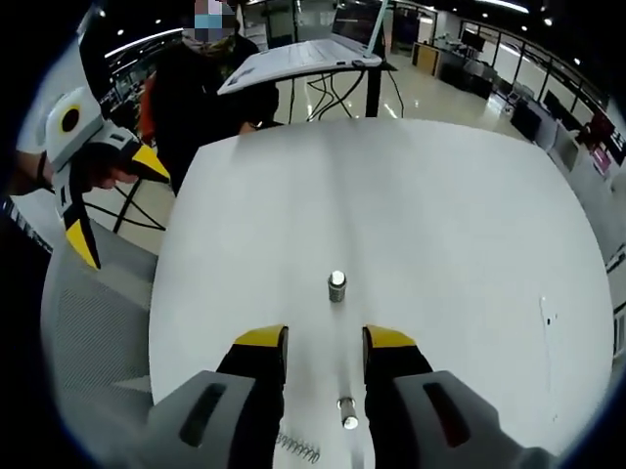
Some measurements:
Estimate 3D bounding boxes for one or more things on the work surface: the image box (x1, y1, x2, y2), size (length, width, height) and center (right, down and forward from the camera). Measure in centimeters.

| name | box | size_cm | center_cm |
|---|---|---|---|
| silver metal cylinder | [328, 271, 346, 303] | [1.4, 1.3, 5.9] | [2.1, 5.1, 18.2] |

